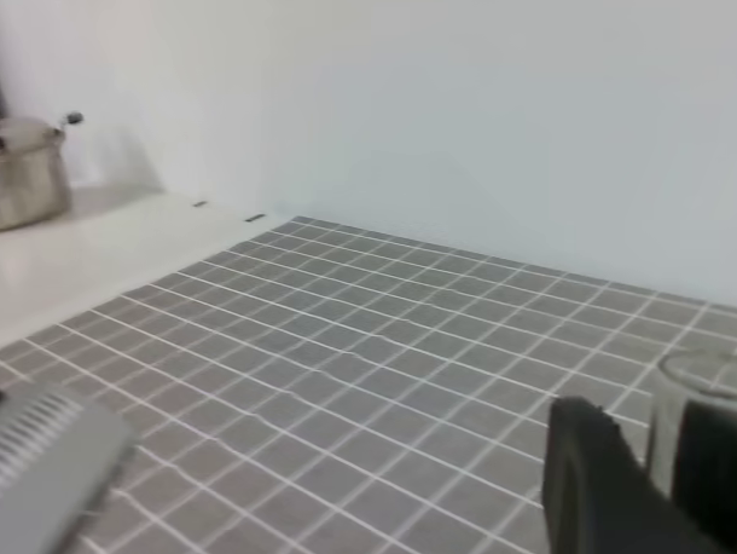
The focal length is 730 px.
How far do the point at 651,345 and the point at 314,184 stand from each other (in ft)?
1.685

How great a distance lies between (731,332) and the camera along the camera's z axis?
63.8 cm

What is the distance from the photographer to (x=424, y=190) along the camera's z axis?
86.9 centimetres

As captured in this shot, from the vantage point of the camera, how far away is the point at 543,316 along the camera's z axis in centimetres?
69.3

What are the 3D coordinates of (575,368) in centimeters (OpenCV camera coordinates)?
(17.0, 7.5, 60.6)

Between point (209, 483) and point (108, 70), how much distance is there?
91.6 centimetres

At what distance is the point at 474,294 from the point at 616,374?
19.4cm

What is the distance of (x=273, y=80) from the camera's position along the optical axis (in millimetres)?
967

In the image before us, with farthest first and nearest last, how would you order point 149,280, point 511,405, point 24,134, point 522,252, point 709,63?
1. point 24,134
2. point 149,280
3. point 522,252
4. point 709,63
5. point 511,405

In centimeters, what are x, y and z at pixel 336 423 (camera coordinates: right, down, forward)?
(-2.5, 11.3, 56.2)

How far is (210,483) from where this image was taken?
511mm

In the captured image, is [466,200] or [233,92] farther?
[233,92]

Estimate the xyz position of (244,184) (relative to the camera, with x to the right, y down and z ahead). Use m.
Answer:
(-0.185, -0.138, 1.100)

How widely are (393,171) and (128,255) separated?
0.374 metres

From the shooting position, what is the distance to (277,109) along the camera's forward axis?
98.5cm

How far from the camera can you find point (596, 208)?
735 millimetres

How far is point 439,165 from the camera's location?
0.840 m

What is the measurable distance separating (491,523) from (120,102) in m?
1.027

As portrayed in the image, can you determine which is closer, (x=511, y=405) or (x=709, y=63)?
(x=511, y=405)

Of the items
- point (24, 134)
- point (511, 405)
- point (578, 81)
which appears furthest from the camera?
point (24, 134)

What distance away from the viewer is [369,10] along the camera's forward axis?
819 millimetres

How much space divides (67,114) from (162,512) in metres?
1.084

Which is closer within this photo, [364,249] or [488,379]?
[488,379]
